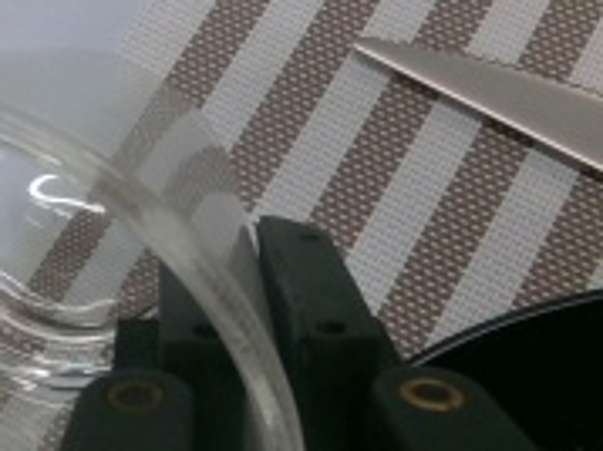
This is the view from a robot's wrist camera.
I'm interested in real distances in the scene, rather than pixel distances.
Query: The spot at (570,449) and the spot at (149,422): distance? Reply in plain English.
Result: Approximately 8.4 cm.
Query: Between the spot at (72,8) and the spot at (570,449), what's closest to the camera? Reply in plain English.
Result: The spot at (570,449), I think.
Query: Estimate how far the spot at (72,8) lies from the spot at (453,213) in the physical scene. Reply in plain English.
Result: Best guess: 10.3 cm.
Query: How far into the scene is the spot at (149,422), counting from the camera? Reply in plain English.
Result: Depth: 6.7 cm.
Query: How far would I have to move to get from the spot at (267,405) to the spot at (261,45) in a straight line? Reply in plain English.
Result: 11.4 cm or so.
Query: camera to the spot at (432,48) distance pls
Reply in plain English.
Result: About 17.6 cm.
Query: What's the z-distance of the spot at (453,213) from the camera? Reply in plain English.
Result: It's 16.6 cm away.
Query: Between the spot at (261,45) and the spot at (267,405), which is further from where the shot was taken? Reply in plain English.
Result: The more distant is the spot at (261,45).
